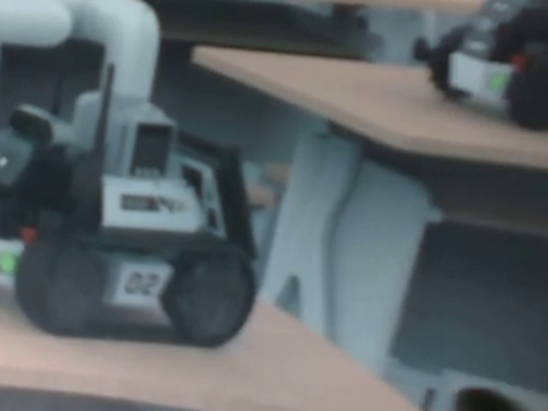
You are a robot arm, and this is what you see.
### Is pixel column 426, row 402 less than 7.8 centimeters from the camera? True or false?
False.

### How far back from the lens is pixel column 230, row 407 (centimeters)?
I'd say 16.3 centimeters.

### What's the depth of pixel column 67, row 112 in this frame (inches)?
I'd estimate 6.4 inches.

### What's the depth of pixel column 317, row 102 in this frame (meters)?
Somewhere near 0.153 meters.

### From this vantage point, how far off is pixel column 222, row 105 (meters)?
About 0.156 meters from the camera.

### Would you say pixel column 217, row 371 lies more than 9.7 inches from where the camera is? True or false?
False.

